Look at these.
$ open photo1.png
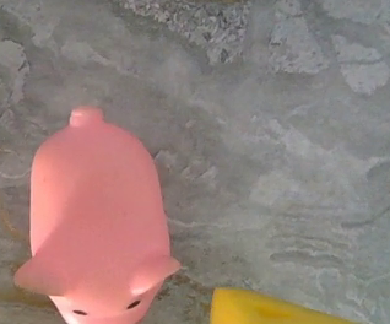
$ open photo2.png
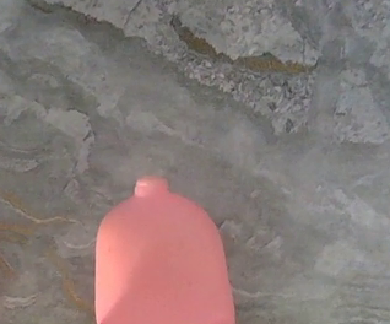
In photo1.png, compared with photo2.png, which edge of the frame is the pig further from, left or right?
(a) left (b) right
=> b
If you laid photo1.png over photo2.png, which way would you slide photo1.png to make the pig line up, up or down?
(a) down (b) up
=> a
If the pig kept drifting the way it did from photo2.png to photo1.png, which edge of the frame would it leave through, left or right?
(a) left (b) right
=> a
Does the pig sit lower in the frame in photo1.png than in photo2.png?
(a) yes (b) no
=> b
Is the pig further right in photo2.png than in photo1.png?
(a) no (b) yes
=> b
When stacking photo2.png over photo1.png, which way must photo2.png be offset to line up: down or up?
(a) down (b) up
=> b
